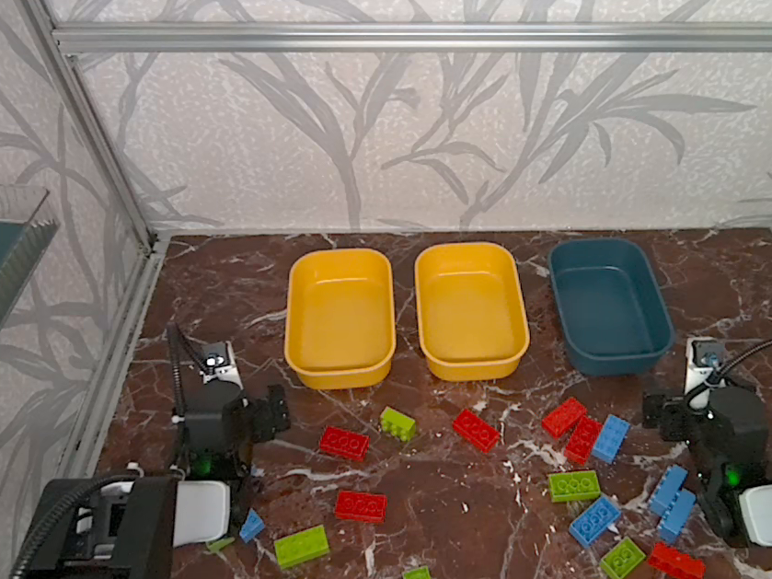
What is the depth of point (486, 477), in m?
0.935
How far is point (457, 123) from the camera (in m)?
1.100
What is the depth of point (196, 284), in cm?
116.4
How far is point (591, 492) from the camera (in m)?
0.910
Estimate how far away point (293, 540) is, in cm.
86.0
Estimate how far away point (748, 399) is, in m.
0.748
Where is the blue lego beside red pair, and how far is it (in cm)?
(616, 429), 96.4 cm
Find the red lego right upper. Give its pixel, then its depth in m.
(559, 420), 0.978 m
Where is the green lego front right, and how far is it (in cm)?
(626, 558), 85.1 cm
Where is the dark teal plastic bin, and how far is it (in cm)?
(611, 308), 114.6 cm
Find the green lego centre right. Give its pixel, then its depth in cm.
(565, 488), 90.9 cm
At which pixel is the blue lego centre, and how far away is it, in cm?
(595, 519), 88.3 cm
